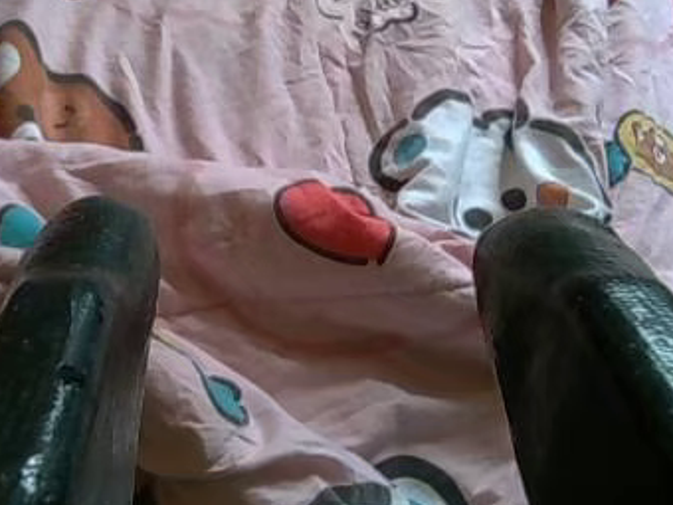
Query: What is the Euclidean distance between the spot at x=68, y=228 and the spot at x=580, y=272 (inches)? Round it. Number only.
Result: 2
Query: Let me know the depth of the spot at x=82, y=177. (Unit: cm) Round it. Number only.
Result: 44
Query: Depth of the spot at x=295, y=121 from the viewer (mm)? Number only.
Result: 566
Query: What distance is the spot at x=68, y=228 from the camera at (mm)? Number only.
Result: 91
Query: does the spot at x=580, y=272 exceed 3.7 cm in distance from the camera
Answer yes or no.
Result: yes
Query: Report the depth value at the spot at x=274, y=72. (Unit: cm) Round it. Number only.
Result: 59
